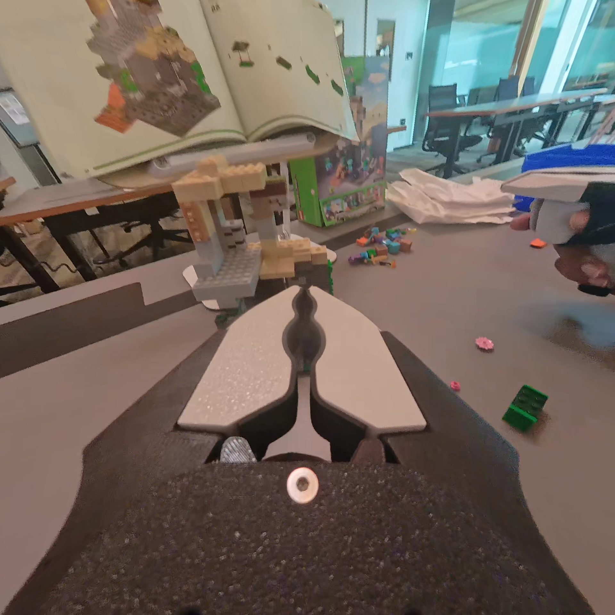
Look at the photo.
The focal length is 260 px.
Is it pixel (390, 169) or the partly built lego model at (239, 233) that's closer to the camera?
The partly built lego model at (239, 233).

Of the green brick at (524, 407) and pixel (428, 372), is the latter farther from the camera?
No.

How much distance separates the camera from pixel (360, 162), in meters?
0.526 meters.

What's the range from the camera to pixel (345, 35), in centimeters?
406.0 centimeters.

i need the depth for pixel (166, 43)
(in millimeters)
265 millimeters.

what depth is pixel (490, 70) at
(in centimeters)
446.7 centimeters.

